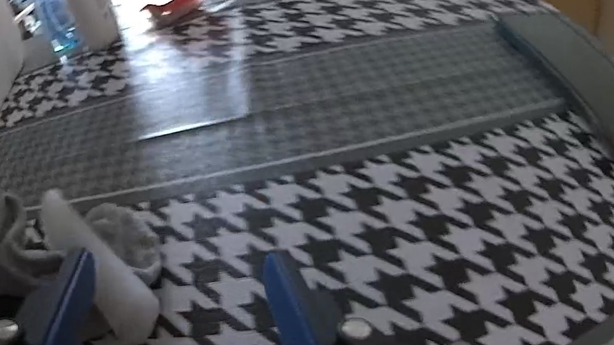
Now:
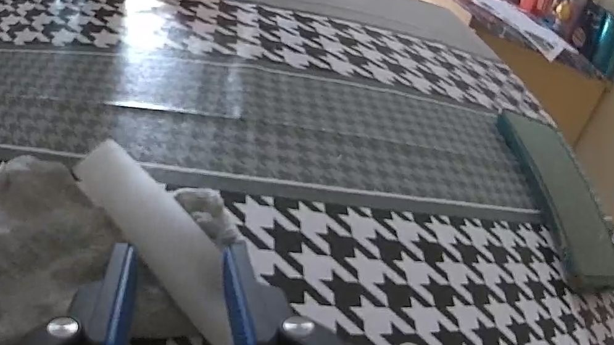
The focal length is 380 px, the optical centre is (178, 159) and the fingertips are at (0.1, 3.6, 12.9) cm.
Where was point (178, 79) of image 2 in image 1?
[185, 100]
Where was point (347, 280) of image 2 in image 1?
[378, 227]
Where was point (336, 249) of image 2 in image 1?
[361, 202]
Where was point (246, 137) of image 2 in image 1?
[256, 129]
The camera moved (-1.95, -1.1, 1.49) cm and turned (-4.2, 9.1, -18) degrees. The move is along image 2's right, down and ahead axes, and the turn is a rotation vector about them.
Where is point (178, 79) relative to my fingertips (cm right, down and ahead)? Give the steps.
Match in image 1: (185, 100)
Lens distortion: small
With the camera's turn undone = (185, 100) rotated by (4.2, -9.1, 18) degrees = (148, 67)
Disparity in x = 148 - 178 = -30 px
Pixels from centre = 148 - 178 = -30 px
Depth = (focal length * move right - pixels from centre * move ahead) / disparity = (380 * (-1.95) - (-30) * 1.49) / (-30) = (-741 - (-44.7)) / (-30) = -696.3 / (-30) = 23.2 cm
Right of the camera = (x - centre x) * depth / focal length = (178 - 178) * 23.2 / 380 = 0.0 cm
Down from the camera = (y - centre y) * depth / focal length = (79 - 159) * 23.2 / 380 = -4.9 cm
Offset = (right, down, depth) - fingertips = (0.0, -4.9, 23.2) - (0.1, 3.6, 12.9) = (-0.1, -8.5, 10.3) cm
Between the fingers? no
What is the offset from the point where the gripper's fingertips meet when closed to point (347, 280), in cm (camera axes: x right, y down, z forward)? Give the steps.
Match in image 1: (378, 227)
Lens distortion: large, but it has little effect on this depth
With the camera's turn undone = (378, 227) rotated by (4.2, -9.1, 18) degrees = (281, 241)
Disparity in x = 281 - 347 = -66 px
Pixels from centre = 281 - 178 = 103 px
Depth = (focal length * move right - pixels from centre * move ahead) / disparity = (380 * (-1.95) - 103 * 1.49) / (-66) = (-741 - 153.47) / (-66) = -894.47 / (-66) = 13.6 cm
Right of the camera: about 6.7 cm
Down from the camera: about 4.8 cm
Offset = (right, down, depth) - fingertips = (6.7, 4.8, 13.6) - (0.1, 3.6, 12.9) = (6.6, 1.2, 0.7) cm
Between the fingers? no
